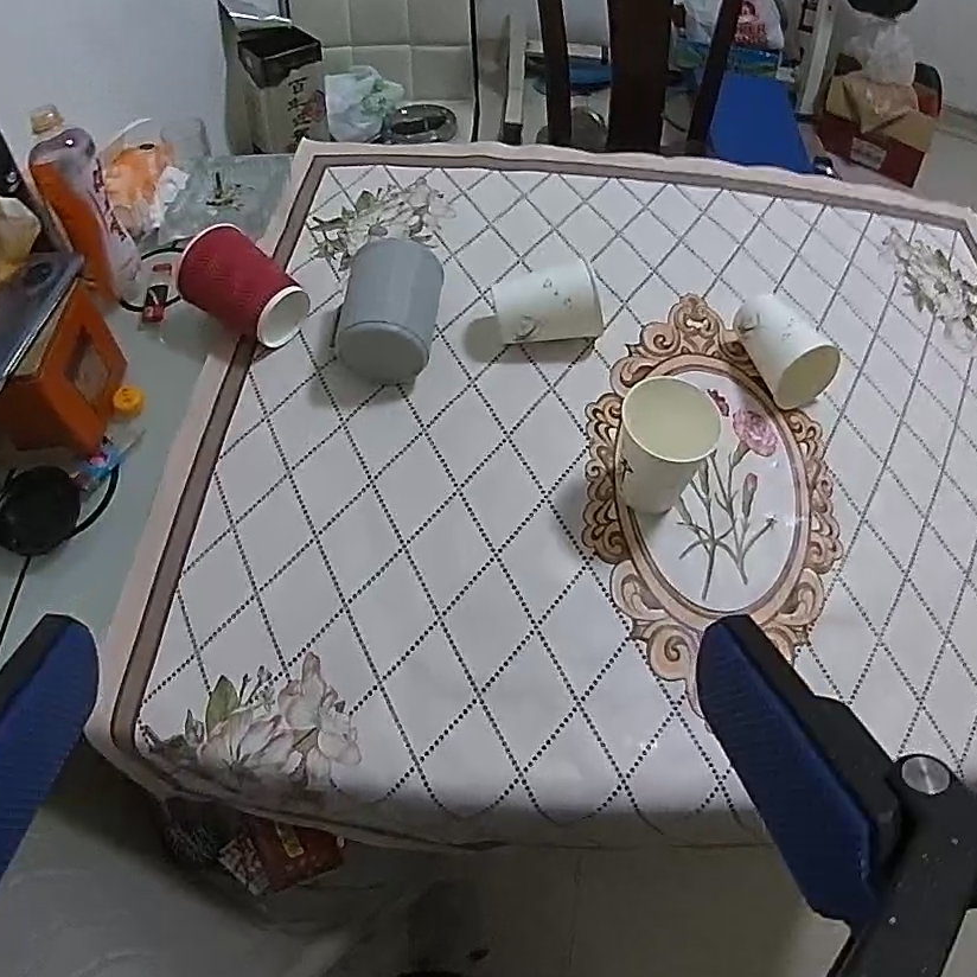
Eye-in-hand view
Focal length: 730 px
**Sweeping your gaze from the left side of the picture, which of the white paper cup at pixel column 668, row 428 or the grey cup at pixel column 384, row 332 would you notice earlier?**
the grey cup

**If this picture were rotated 90 degrees counterclockwise, which of the white paper cup at pixel column 668, row 428 or the red ribbed cup at pixel column 225, row 273 would be further left?**
the red ribbed cup

**In a left-right mirrored copy of the photo, which side of the red ribbed cup at pixel column 225, row 273 is the white paper cup at pixel column 668, row 428 on, left or right?**
left

